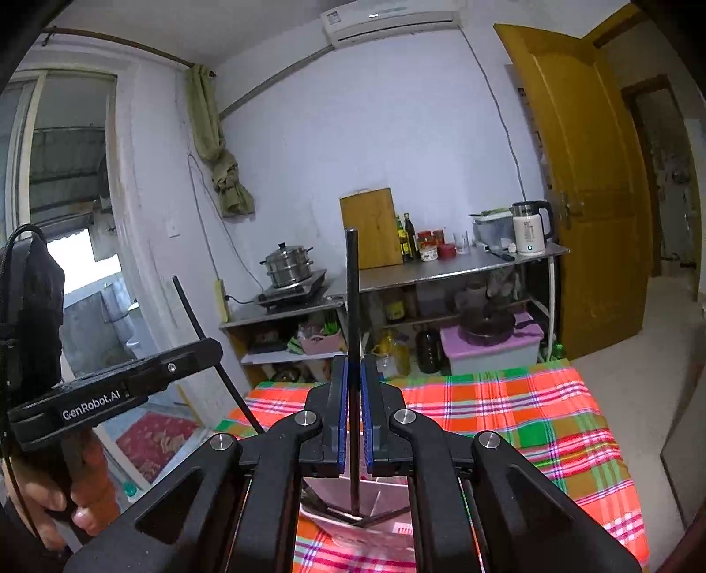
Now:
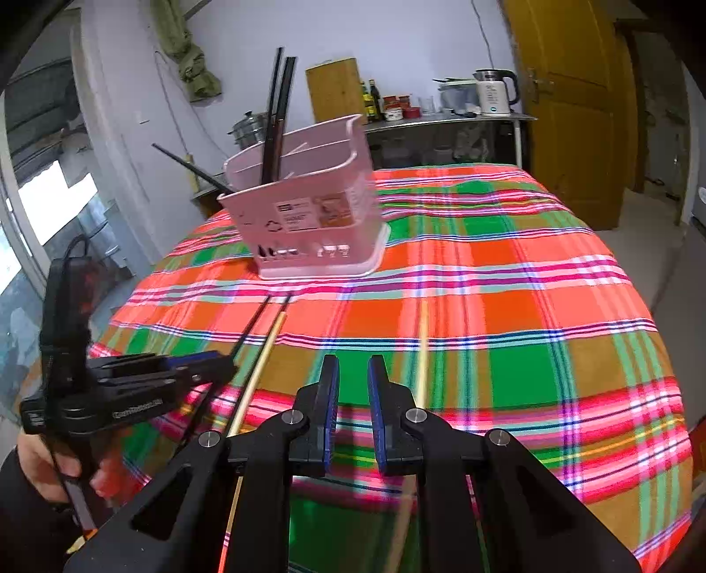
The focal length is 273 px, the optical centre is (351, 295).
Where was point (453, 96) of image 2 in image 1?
[488, 231]
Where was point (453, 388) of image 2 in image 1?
out of view
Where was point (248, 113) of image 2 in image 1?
[282, 245]
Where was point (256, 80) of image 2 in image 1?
[289, 203]
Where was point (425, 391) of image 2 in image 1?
out of view
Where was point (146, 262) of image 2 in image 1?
hidden
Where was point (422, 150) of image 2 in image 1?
[456, 289]
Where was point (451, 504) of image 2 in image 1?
on the gripper
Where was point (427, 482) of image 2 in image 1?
on the gripper
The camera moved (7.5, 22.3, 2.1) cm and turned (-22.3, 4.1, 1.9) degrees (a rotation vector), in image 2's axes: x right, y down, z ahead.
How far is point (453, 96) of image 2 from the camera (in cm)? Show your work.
Same point in image 1: (488, 231)
Lens distortion: too large to triangulate
Depth by eye ≈ 106.5 cm
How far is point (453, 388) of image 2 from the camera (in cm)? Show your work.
Same point in image 1: out of view, so can't triangulate
Depth by eye ≈ 15.0 cm
